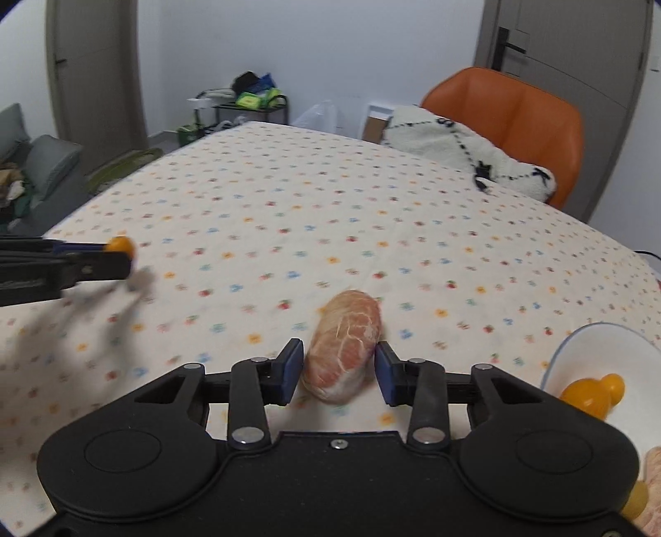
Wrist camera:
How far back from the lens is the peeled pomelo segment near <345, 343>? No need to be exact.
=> 130 millimeters
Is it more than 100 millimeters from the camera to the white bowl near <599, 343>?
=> Yes
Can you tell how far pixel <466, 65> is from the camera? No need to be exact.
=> 1168 millimeters
